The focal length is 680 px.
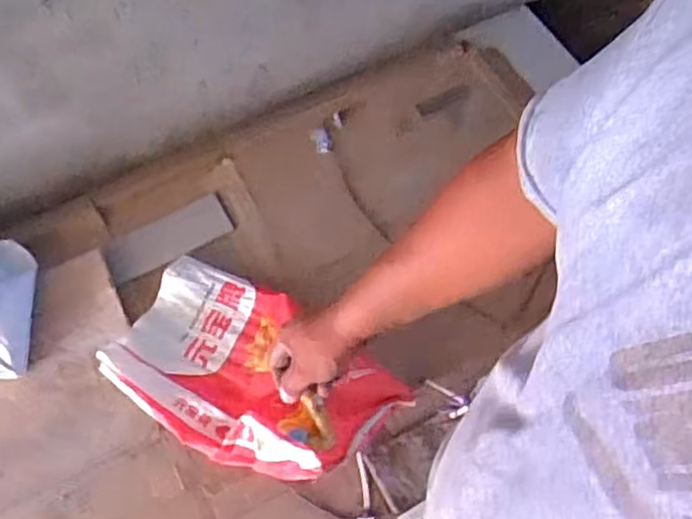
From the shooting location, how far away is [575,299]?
332 mm

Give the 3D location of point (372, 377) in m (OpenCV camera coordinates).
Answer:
(0.061, 0.271, 1.563)

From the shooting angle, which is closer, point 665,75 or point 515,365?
point 665,75

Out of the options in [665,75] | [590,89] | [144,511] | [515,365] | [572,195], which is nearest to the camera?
[665,75]

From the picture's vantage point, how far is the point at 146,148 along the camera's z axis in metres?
1.91

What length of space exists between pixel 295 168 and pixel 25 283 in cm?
75.6

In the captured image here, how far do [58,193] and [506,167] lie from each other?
165.2 centimetres

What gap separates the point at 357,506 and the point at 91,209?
1.05 m

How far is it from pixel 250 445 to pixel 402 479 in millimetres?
359

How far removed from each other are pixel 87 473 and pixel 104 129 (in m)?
0.88

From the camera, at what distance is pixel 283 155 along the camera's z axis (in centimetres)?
190.6

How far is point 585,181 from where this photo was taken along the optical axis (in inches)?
13.21

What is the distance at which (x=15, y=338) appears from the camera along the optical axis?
1.68m

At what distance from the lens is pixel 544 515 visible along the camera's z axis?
347 millimetres

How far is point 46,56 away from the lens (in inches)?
62.86

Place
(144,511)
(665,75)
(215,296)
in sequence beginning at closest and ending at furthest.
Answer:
(665,75), (144,511), (215,296)

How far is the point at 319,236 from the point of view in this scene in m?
1.78

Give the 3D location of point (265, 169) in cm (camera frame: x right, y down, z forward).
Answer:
(-22.0, -24.5, 185.3)

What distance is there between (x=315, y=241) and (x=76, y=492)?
825 millimetres

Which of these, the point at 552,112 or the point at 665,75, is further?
the point at 552,112

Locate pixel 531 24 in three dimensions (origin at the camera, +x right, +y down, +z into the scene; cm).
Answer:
(58.8, -74.4, 215.6)

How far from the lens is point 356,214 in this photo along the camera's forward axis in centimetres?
184.0

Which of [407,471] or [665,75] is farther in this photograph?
[407,471]
